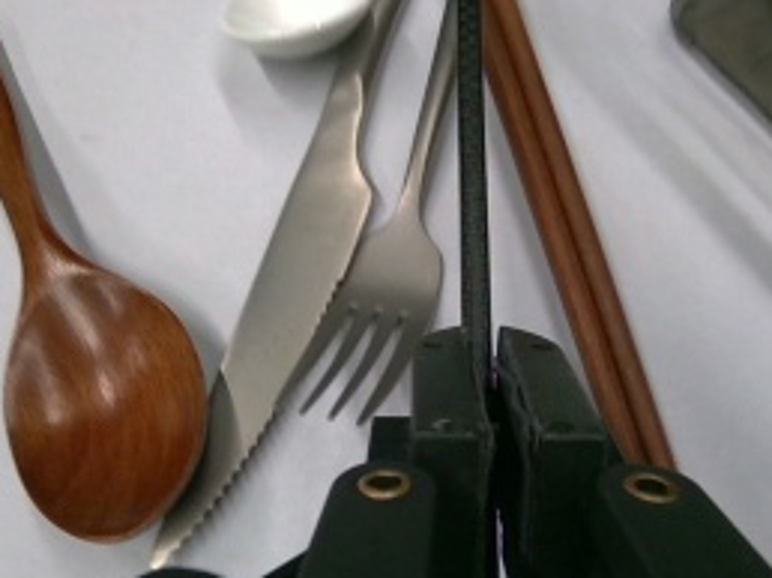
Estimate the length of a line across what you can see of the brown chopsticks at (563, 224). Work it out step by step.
Physical size ≈ 1.3 cm
Opposite edges: (540, 233), (591, 215)
Apparent size = sqrt((591 - 540)^2 + (233 - 215)^2) = 54 px
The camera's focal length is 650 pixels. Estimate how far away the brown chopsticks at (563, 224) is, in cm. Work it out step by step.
Depth = focal length * physical size / apparent size = 650 * 1.3 / 54 = 15.6 cm
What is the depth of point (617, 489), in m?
0.07
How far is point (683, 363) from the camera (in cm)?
13.7
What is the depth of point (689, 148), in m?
0.16
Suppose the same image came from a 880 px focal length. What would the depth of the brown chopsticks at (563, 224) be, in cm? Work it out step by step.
Depth = focal length * physical size / apparent size = 880 * 1.3 / 54 = 21.2 cm
